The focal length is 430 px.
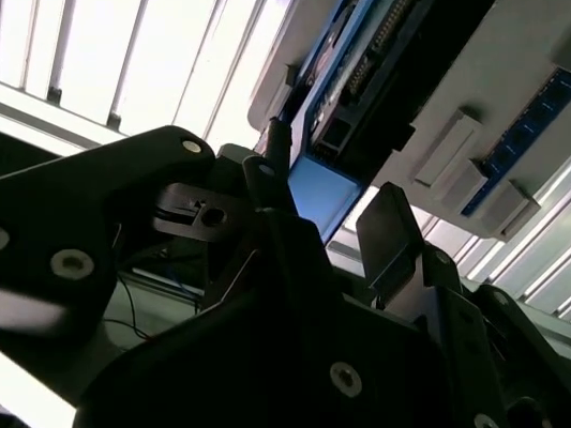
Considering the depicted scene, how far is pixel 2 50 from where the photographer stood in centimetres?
26.4

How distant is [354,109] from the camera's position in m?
0.12

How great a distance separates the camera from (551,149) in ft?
0.90

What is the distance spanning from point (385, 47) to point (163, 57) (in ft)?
0.62

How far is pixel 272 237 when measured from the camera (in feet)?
0.28

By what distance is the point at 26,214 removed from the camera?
70 mm

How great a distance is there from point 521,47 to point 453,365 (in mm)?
233

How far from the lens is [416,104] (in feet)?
0.38

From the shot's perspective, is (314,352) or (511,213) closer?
(314,352)

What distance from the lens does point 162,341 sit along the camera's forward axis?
2.58 inches

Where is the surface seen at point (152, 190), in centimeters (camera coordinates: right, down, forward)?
(-2.9, -0.5, 9.3)

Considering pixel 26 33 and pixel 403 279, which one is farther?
pixel 26 33

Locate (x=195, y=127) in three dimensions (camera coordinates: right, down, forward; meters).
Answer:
(-0.060, -0.058, 0.287)

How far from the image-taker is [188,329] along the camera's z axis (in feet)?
0.23

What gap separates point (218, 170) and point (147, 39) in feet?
0.61

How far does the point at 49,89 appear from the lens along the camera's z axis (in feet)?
0.91

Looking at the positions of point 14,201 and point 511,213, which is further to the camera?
point 511,213

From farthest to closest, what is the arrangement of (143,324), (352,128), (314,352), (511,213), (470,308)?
(143,324) > (511,213) > (352,128) > (470,308) > (314,352)

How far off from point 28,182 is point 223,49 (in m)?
0.20

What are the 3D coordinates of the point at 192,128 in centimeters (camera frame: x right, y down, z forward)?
(-6.3, -5.8, 28.7)

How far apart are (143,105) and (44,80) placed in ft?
0.21

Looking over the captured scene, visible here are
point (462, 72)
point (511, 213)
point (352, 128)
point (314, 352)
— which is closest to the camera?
point (314, 352)

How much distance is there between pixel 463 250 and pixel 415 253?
23.9 centimetres
